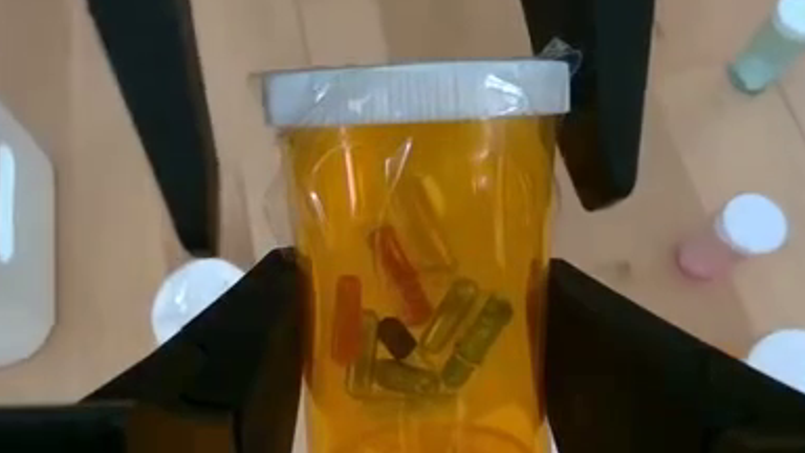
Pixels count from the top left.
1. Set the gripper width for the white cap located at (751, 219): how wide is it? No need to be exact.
1 inch
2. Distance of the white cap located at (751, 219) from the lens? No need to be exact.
11 inches
